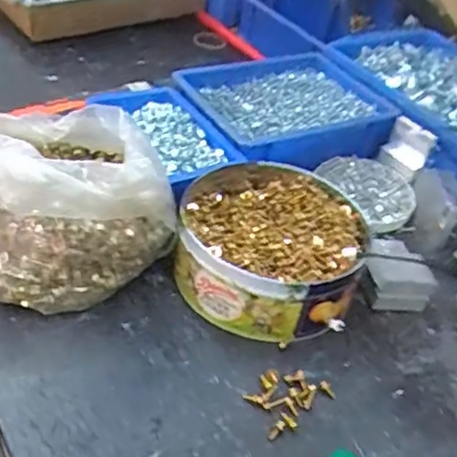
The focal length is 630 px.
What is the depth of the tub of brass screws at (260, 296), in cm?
50.5
